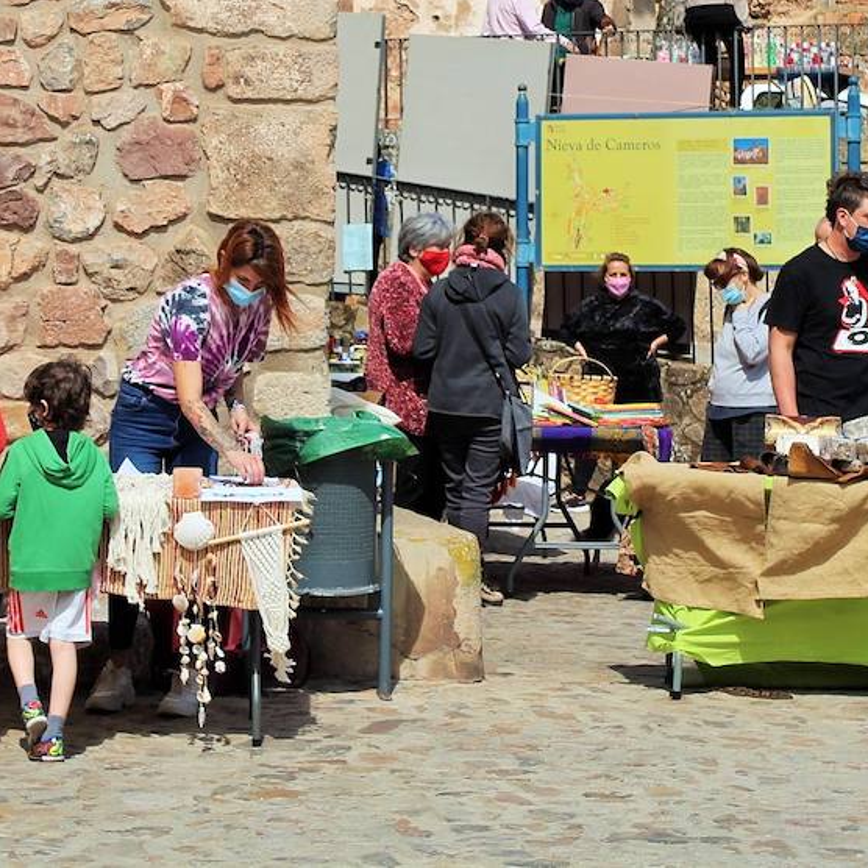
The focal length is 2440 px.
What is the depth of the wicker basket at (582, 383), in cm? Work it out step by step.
Opposite edges: (541, 377), (615, 382)
Real size ≈ 34.0 cm
Apparent size = sqrt((615 - 541)^2 + (382 - 377)^2) = 74 px
Depth = focal length * real size / apparent size = 2440 * 34.0 / 74 = 1121.1 cm
